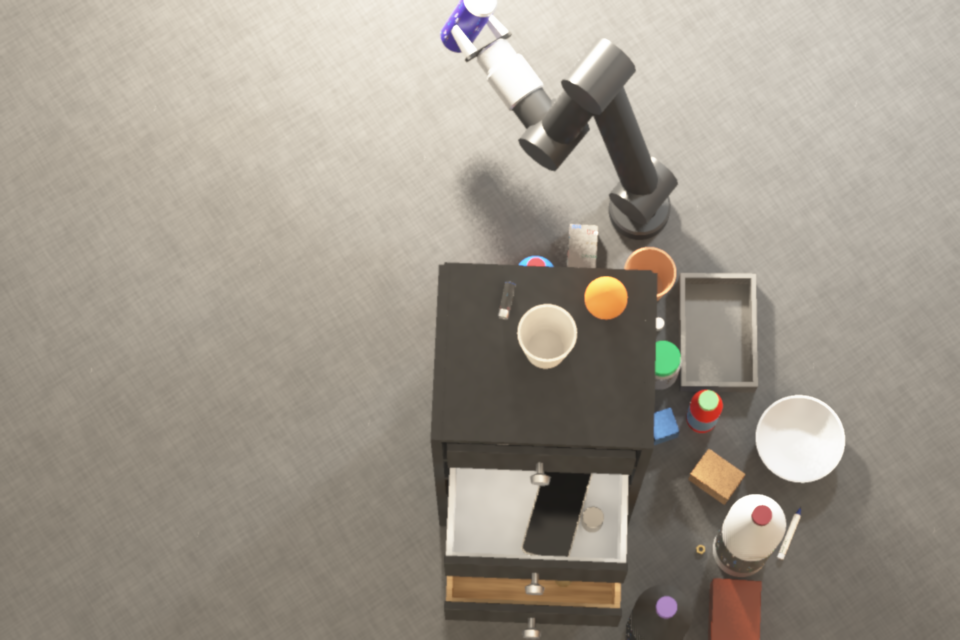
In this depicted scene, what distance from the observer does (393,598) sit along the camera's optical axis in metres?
3.763

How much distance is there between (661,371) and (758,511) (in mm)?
361

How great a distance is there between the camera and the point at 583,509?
339.2 centimetres

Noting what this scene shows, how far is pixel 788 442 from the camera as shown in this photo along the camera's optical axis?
150.52 inches

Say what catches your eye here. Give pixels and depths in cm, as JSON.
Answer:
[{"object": "ball", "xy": [606, 298], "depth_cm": 315.3}, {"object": "box", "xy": [716, 476], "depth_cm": 376.5}]

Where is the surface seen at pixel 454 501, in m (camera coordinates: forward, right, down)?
(3.321, -0.036, 0.254)

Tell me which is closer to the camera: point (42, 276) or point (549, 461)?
point (549, 461)

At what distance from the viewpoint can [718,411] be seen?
12.277 feet

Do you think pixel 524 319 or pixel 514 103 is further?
pixel 514 103

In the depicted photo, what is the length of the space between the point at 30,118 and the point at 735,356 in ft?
4.062

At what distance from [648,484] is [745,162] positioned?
1.873 feet

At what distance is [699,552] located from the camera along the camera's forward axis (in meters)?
3.774

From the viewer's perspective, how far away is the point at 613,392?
3177 mm

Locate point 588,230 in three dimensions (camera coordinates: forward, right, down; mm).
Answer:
(3882, 177, -146)

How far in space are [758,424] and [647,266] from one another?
32.0 cm

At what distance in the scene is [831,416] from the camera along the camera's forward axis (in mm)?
3802

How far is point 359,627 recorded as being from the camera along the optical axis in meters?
3.751

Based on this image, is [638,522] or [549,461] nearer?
[549,461]
